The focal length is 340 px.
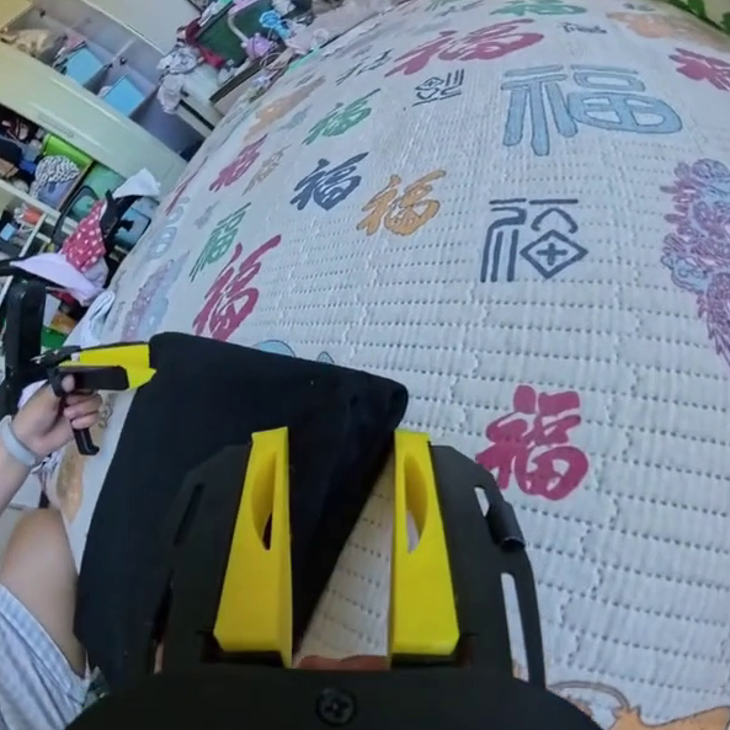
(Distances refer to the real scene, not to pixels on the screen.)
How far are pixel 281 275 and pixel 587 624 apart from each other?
11.01 inches

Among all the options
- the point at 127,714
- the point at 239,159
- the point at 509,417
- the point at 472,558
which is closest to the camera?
the point at 127,714

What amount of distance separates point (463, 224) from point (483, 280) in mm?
44

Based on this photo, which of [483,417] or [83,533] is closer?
[483,417]

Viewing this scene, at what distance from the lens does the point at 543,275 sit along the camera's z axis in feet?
0.507

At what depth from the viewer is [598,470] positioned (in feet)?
0.356

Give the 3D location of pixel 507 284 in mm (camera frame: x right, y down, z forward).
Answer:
(69, -41, 162)

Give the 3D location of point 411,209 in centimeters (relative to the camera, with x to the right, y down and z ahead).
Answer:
(3.1, -10.3, 22.0)

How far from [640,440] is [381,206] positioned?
0.212 meters

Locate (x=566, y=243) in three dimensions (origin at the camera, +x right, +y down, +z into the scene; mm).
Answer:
(99, -64, 155)

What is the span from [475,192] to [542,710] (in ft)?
0.770

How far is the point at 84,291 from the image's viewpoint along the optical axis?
0.980m

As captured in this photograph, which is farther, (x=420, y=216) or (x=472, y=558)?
(x=420, y=216)

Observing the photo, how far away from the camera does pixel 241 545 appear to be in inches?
2.67

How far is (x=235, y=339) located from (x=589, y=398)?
23.7 centimetres

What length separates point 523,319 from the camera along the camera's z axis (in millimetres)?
151

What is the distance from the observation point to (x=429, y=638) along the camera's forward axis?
0.166 feet

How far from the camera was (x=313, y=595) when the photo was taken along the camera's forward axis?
5.30 inches

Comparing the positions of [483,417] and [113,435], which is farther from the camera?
[113,435]

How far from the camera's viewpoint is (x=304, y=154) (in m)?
0.357

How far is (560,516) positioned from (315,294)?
0.629 ft

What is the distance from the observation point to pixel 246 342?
251 millimetres

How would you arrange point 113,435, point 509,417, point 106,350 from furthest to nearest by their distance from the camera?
point 113,435, point 106,350, point 509,417
